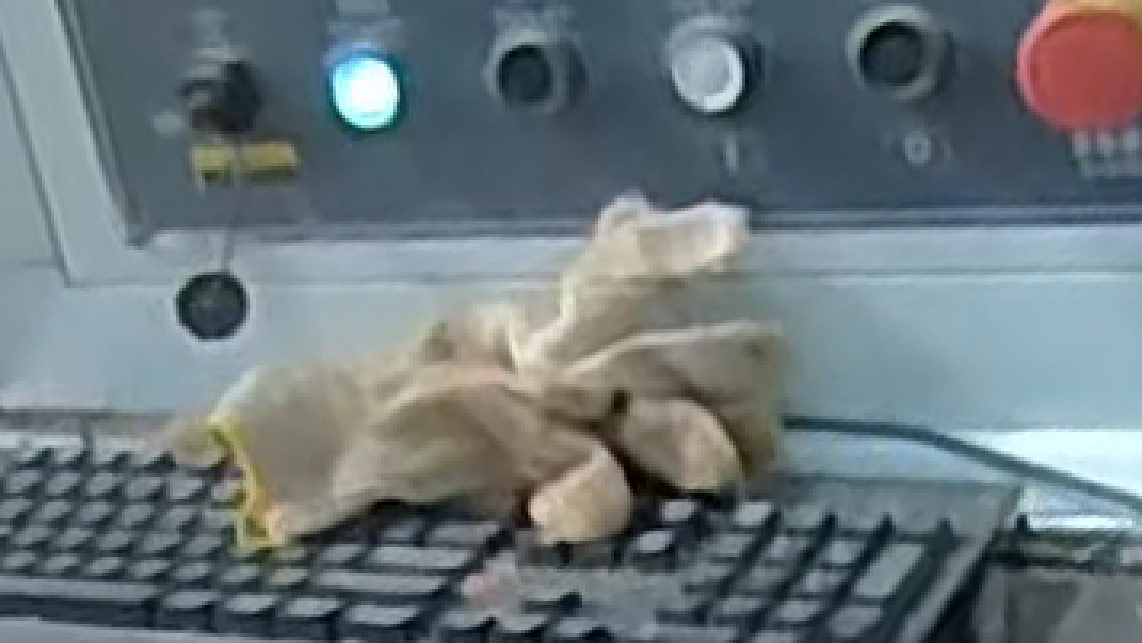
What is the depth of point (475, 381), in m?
0.81
